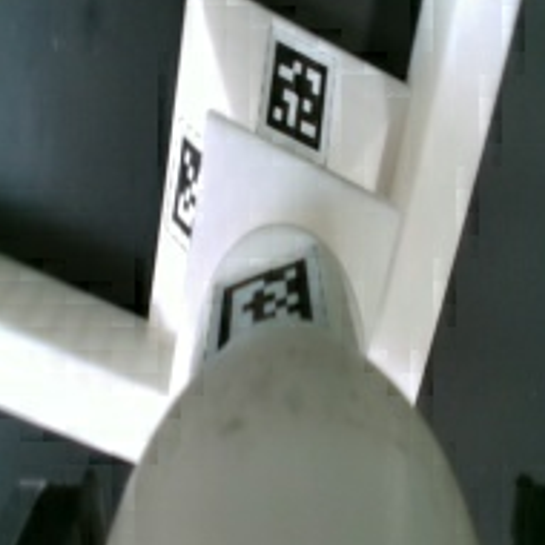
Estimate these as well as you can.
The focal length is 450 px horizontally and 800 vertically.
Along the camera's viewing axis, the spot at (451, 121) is 15 cm out.
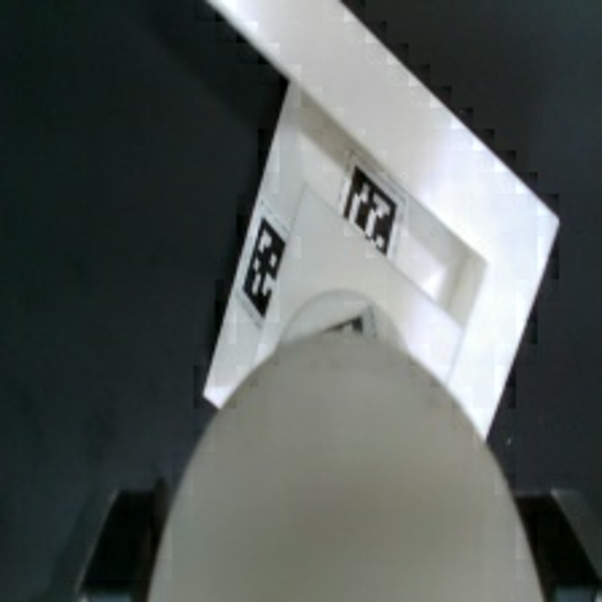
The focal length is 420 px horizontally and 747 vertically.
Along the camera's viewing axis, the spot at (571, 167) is 19 cm out.
